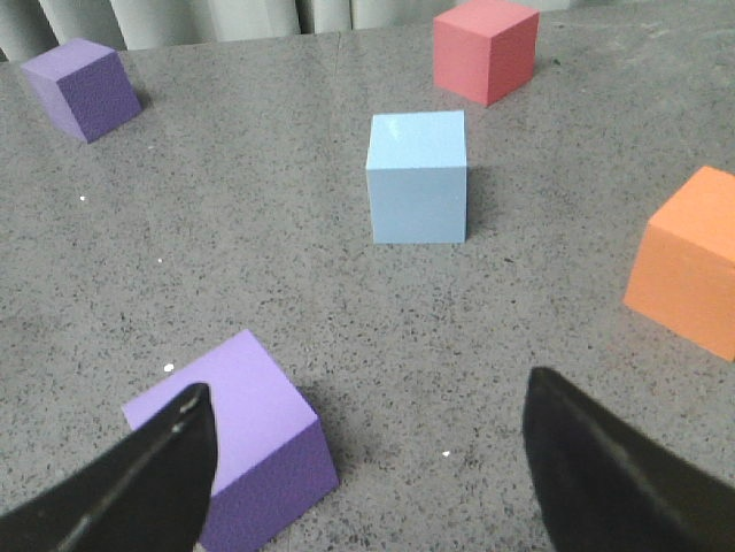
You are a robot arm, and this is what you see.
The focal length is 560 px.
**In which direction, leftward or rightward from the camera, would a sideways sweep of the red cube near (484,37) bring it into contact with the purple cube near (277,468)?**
leftward

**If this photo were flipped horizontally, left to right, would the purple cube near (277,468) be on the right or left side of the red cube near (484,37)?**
right

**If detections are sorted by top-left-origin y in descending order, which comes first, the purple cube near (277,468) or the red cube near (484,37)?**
the purple cube

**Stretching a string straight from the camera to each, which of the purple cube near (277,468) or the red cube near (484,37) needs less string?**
the purple cube

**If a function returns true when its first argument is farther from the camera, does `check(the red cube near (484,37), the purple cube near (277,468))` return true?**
yes

